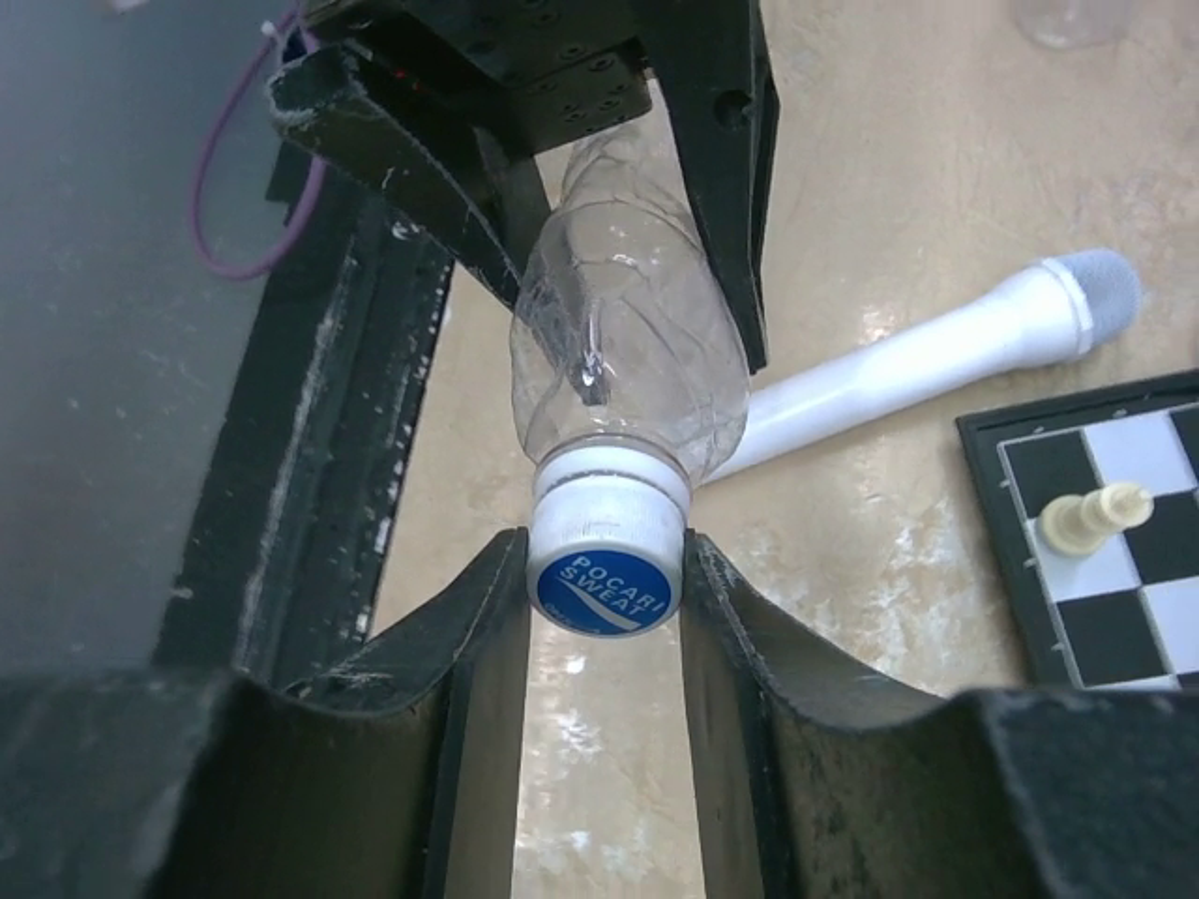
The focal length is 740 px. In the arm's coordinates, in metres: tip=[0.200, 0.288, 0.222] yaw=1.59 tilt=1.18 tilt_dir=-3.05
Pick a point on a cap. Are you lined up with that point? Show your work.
Cap: at (609, 504)
Where the gripper would land if lowered vertically: (607, 549)
Error right in the image ≈ 0.004 m
Error up in the image ≈ 0.005 m
Image right, in the arm's axes = (cos(yaw), sin(yaw)) = (cos(1.59), sin(1.59)) = (-0.019, 1.000)
Image up, in the arm's axes = (-sin(yaw), cos(yaw)) = (-1.000, -0.019)
Move = error right * image right + error up * image up = 0.004 * (-0.019, 1.000) + 0.005 * (-1.000, -0.019) = (-0.005, 0.004) m
New position = tip + move = (0.200, 0.288) + (-0.005, 0.004) = (0.195, 0.292) m
Distance to move = sqrt((-0.005)^2 + 0.004^2) = 0.006 m
Lined up (within 0.02 m)? 0.006 < 0.02, so yes
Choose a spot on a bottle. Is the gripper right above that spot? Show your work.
Bottle: at (630, 375)
Where the gripper would land if lowered vertically: (607, 549)
Error right in the image ≈ 0.006 m
Error up in the image ≈ 0.035 m
Image right, in the arm's axes = (cos(yaw), sin(yaw)) = (cos(1.59), sin(1.59)) = (-0.019, 1.000)
Image up, in the arm's axes = (-sin(yaw), cos(yaw)) = (-1.000, -0.019)
Move = error right * image right + error up * image up = 0.006 * (-0.019, 1.000) + 0.035 * (-1.000, -0.019) = (-0.035, 0.005) m
New position = tip + move = (0.200, 0.288) + (-0.035, 0.005) = (0.165, 0.293) m
Distance to move = sqrt((-0.035)^2 + 0.005^2) = 0.035 m
Lined up (within 0.02 m)? 0.035 >= 0.02, so no
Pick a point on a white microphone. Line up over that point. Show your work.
White microphone: at (1068, 304)
Where the gripper would land if lowered vertically: (607, 549)
Error right in the image ≈ 0.169 m
Error up in the image ≈ 0.128 m
Image right, in the arm's axes = (cos(yaw), sin(yaw)) = (cos(1.59), sin(1.59)) = (-0.019, 1.000)
Image up, in the arm's axes = (-sin(yaw), cos(yaw)) = (-1.000, -0.019)
Move = error right * image right + error up * image up = 0.169 * (-0.019, 1.000) + 0.128 * (-1.000, -0.019) = (-0.131, 0.167) m
New position = tip + move = (0.200, 0.288) + (-0.131, 0.167) = (0.069, 0.455) m
Distance to move = sqrt((-0.131)^2 + 0.167^2) = 0.212 m
Lined up before the move (within 0.02 m)? 0.212 >= 0.02, so no
